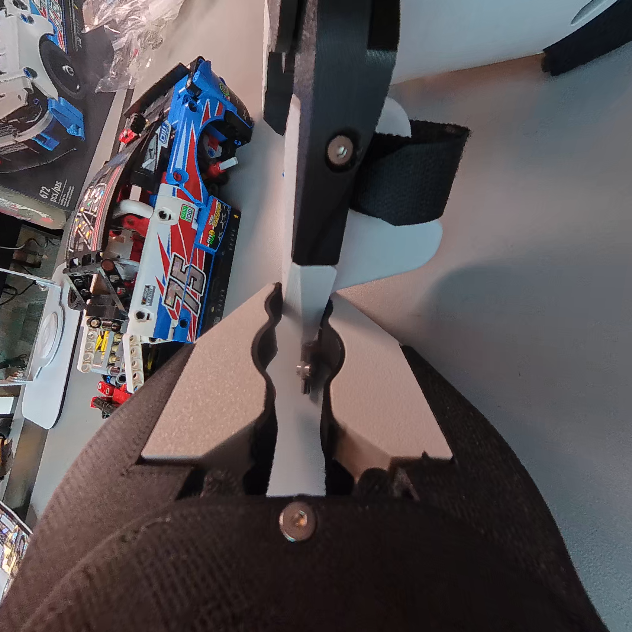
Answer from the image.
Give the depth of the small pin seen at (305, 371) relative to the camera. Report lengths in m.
0.14 m
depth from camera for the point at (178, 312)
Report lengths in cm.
19 cm
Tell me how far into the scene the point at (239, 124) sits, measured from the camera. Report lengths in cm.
21 cm
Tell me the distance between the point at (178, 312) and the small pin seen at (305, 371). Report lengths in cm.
10 cm
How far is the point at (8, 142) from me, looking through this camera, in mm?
389 mm
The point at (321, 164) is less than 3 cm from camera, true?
No
